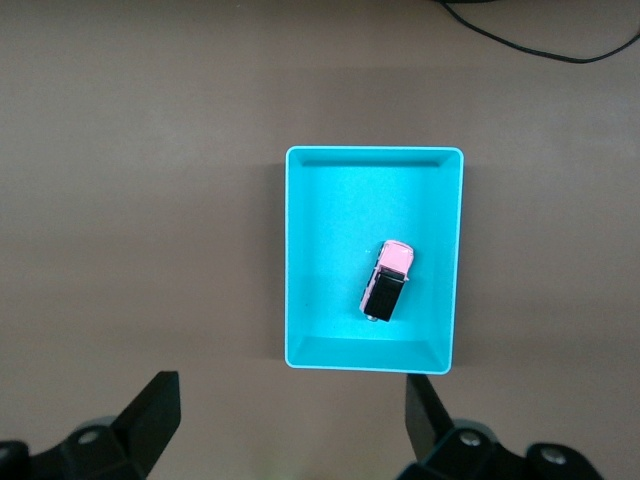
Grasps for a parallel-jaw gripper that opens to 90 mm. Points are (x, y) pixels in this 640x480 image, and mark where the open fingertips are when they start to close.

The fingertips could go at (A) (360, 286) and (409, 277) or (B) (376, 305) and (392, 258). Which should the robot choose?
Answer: A

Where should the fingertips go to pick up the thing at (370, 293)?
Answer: [[366, 270], [407, 285]]

